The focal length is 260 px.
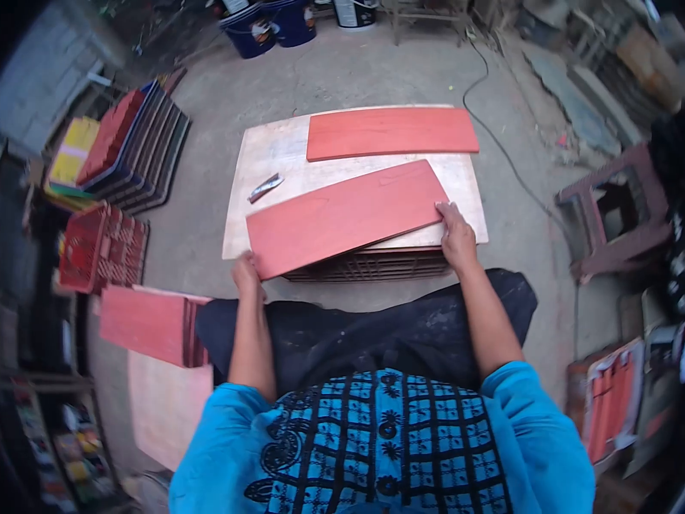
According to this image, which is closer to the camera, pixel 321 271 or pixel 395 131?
pixel 395 131

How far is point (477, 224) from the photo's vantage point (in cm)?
49.9

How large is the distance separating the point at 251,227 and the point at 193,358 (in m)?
0.31

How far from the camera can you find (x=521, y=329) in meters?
0.38

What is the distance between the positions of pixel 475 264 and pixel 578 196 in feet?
2.18

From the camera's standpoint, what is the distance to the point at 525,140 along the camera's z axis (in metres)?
0.85

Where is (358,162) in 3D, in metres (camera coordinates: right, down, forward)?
(0.036, -0.218, 0.583)

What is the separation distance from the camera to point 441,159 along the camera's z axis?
556 millimetres

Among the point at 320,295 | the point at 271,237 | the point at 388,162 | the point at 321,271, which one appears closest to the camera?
the point at 271,237

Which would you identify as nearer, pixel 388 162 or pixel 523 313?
pixel 523 313

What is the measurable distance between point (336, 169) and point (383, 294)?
1.349 ft

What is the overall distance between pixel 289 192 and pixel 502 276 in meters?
0.49

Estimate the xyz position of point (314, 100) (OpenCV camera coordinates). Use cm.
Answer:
(-14.3, -74.1, 109.0)

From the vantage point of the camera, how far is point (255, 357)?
14.77 inches

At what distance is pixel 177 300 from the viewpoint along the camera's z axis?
1.529 ft

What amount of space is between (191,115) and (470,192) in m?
1.56

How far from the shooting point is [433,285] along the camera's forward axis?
0.81 metres

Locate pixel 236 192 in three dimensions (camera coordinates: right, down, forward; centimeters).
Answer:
(-27.5, -16.5, 62.9)

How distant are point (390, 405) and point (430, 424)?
48 mm

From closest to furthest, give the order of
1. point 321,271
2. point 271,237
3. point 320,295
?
point 271,237 → point 321,271 → point 320,295

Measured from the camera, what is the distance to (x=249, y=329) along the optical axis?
1.298ft

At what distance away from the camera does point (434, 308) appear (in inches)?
18.25

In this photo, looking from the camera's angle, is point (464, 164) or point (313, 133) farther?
point (313, 133)
